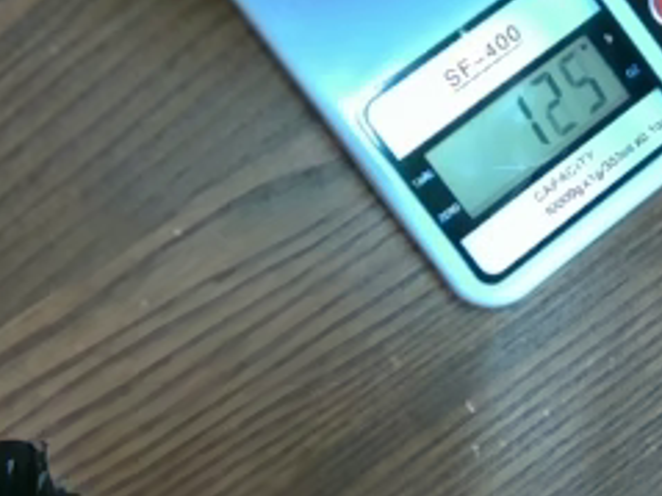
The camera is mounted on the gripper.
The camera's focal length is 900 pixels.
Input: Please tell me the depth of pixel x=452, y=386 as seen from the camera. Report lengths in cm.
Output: I'd estimate 23.2 centimetres.
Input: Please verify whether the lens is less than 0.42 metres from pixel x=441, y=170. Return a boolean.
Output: True
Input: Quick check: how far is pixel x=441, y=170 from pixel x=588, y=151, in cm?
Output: ~3.7 centimetres
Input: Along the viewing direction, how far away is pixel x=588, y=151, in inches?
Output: It's roughly 8.6 inches from the lens.
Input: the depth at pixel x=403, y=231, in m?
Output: Approximately 0.236 metres.
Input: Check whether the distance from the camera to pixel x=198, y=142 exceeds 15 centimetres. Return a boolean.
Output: True
